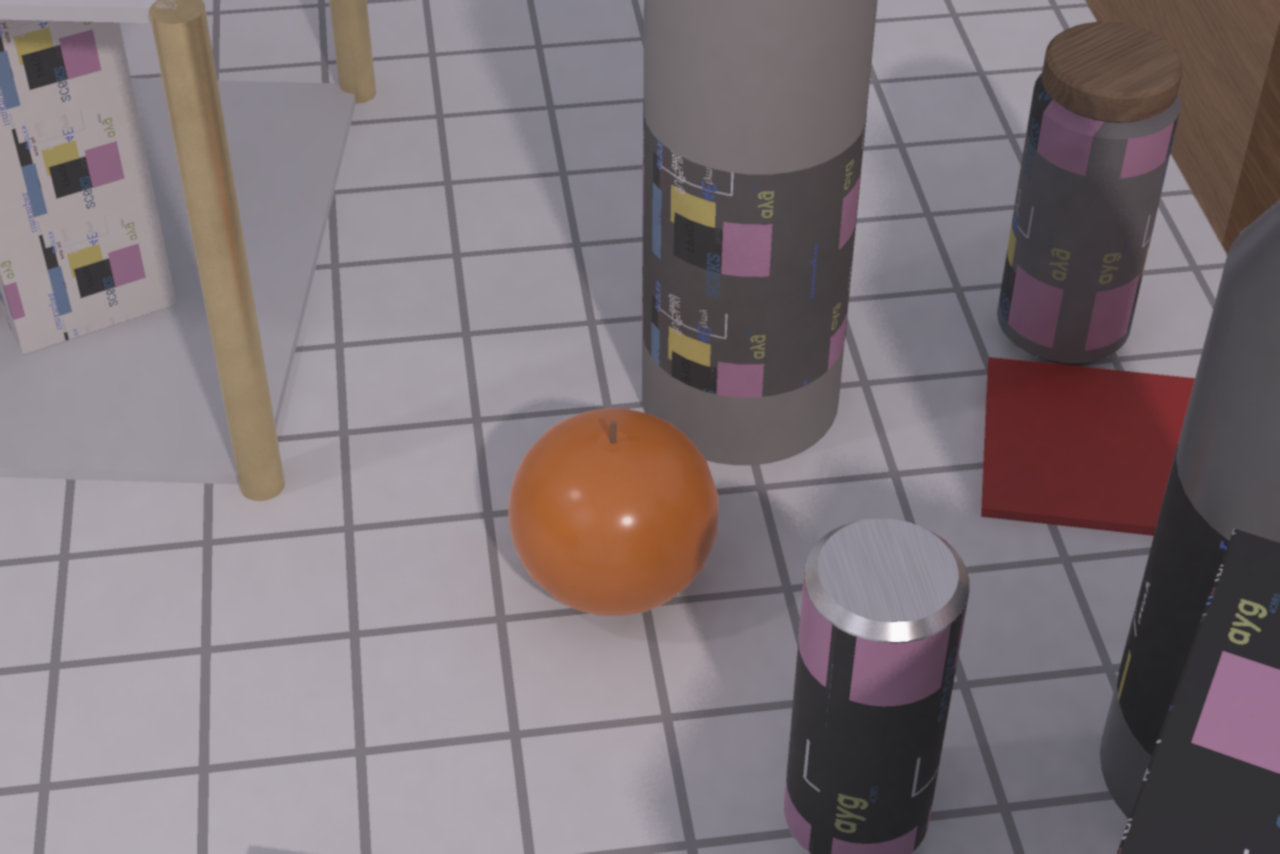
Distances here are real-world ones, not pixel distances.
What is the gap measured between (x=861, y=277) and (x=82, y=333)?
36.3 cm

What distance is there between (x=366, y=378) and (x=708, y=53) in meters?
0.258

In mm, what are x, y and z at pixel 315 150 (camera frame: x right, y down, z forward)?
(-165, -140, 1027)

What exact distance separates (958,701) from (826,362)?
6.21 inches

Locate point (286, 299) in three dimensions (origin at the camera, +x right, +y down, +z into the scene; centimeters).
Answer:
(-16.4, -5.9, 94.2)

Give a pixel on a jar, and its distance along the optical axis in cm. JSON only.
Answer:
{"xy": [1089, 190], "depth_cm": 84.6}

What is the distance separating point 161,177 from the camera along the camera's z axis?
3.313ft

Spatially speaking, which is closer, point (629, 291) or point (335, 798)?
point (335, 798)

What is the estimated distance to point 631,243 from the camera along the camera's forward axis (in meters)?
0.983

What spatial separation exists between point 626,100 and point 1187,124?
1.366 meters

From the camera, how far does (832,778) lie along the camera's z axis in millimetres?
687

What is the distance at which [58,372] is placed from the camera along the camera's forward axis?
0.905m

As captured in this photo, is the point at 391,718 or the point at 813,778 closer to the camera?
the point at 813,778

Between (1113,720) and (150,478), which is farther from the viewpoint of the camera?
(150,478)

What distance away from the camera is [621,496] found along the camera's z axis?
760mm

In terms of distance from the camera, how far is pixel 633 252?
97.8 cm

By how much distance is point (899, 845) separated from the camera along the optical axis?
0.713 metres

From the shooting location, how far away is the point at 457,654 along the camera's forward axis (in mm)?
796
